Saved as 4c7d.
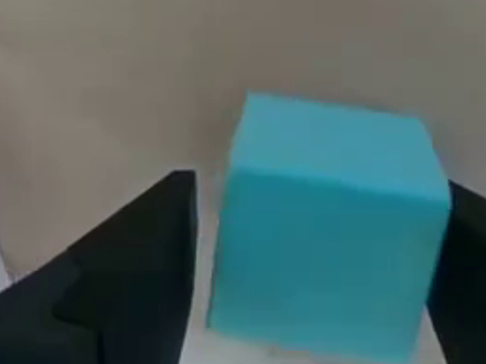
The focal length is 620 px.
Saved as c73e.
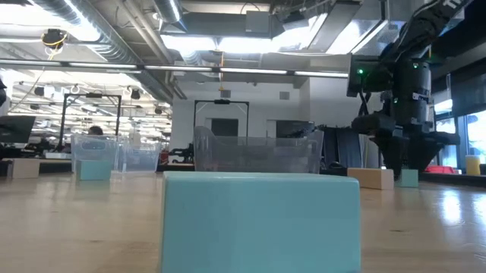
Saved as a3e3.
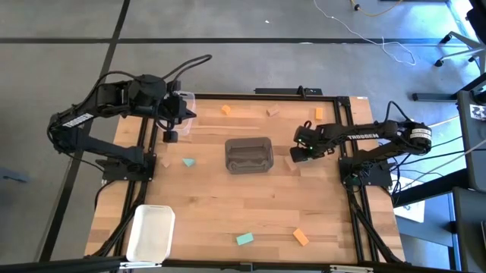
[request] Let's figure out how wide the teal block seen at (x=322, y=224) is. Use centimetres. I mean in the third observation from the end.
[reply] 3.1
